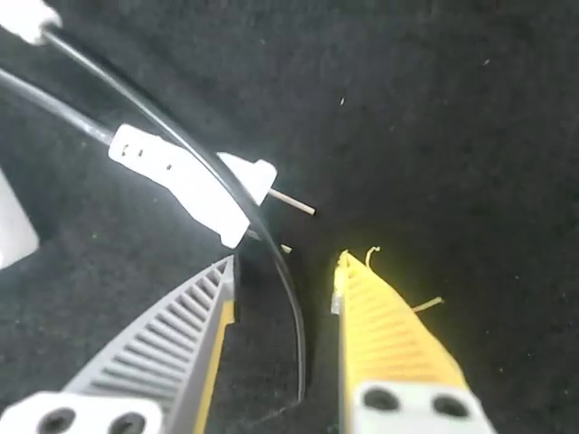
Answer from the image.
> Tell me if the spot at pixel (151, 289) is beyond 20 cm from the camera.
Nope
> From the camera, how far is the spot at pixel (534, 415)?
~13.0 cm
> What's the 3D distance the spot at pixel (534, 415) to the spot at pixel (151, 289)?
~12.5 cm
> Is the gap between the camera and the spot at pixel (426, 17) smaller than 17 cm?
Yep
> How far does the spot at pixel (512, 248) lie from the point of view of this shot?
~11.6 cm
